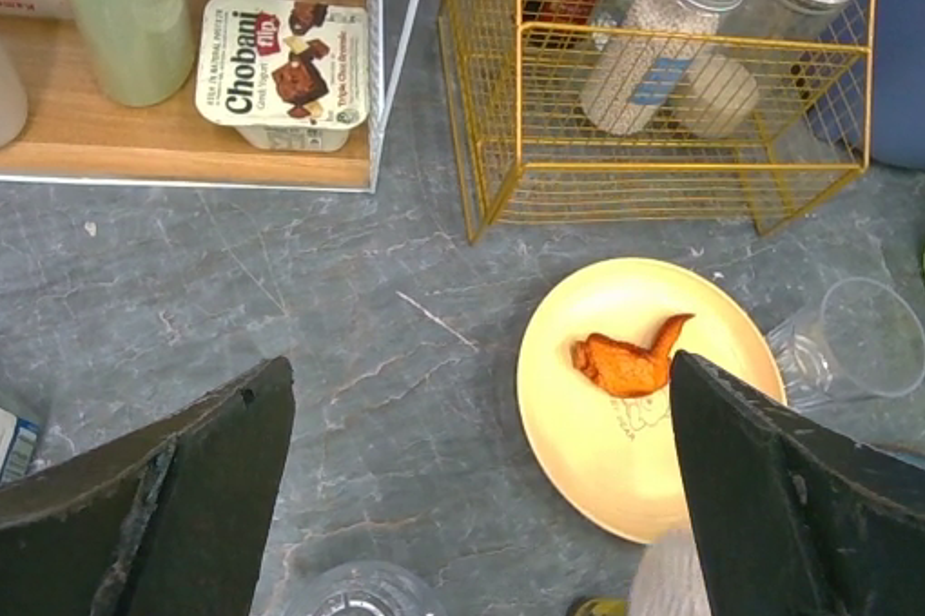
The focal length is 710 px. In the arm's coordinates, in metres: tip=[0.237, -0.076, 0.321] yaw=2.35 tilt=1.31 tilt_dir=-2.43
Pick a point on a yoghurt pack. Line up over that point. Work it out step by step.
Yoghurt pack: pixel (283, 73)
Going straight down, the gripper lands at: (358, 530)
Error right in the image ≈ -0.075 m
Error up in the image ≈ 0.280 m
Image right, in the arm's axes = (cos(yaw), sin(yaw)) = (cos(2.35), sin(2.35)) = (-0.703, 0.711)
Image up, in the arm's axes = (-sin(yaw), cos(yaw)) = (-0.711, -0.703)
Move = error right · image right + error up · image up = -0.075 · (-0.703, 0.711) + 0.280 · (-0.711, -0.703) = (-0.146, -0.250) m
Goal = tip + move = (0.237, -0.076) + (-0.146, -0.250) = (0.091, -0.326) m
Length of the move = √((-0.146)² + (-0.250)²) = 0.290 m
Lined up before moving (within 0.02 m)? 0.290 ≥ 0.02, so no
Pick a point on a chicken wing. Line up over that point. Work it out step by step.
Chicken wing: pixel (630, 372)
Going straight down, the gripper lands at: (358, 530)
Error right in the image ≈ 0.173 m
Error up in the image ≈ 0.103 m
Image right, in the arm's axes = (cos(yaw), sin(yaw)) = (cos(2.35), sin(2.35)) = (-0.703, 0.711)
Image up, in the arm's axes = (-sin(yaw), cos(yaw)) = (-0.711, -0.703)
Move = error right · image right + error up · image up = 0.173 · (-0.703, 0.711) + 0.103 · (-0.711, -0.703) = (-0.195, 0.051) m
Goal = tip + move = (0.237, -0.076) + (-0.195, 0.051) = (0.042, -0.025) m
Length of the move = √((-0.195)² + 0.051²) = 0.202 m
Lined up before moving (within 0.02 m)? 0.202 ≥ 0.02, so no
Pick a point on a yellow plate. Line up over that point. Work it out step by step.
Yellow plate: pixel (606, 450)
Going straight down, the gripper lands at: (358, 530)
Error right in the image ≈ 0.162 m
Error up in the image ≈ 0.054 m
Image right, in the arm's axes = (cos(yaw), sin(yaw)) = (cos(2.35), sin(2.35)) = (-0.703, 0.711)
Image up, in the arm's axes = (-sin(yaw), cos(yaw)) = (-0.711, -0.703)
Move = error right · image right + error up · image up = 0.162 · (-0.703, 0.711) + 0.054 · (-0.711, -0.703) = (-0.152, 0.077) m
Goal = tip + move = (0.237, -0.076) + (-0.152, 0.077) = (0.085, 0.001) m
Length of the move = √((-0.152)² + 0.077²) = 0.170 m
Lined up before moving (within 0.02 m)? 0.170 ≥ 0.02, so no
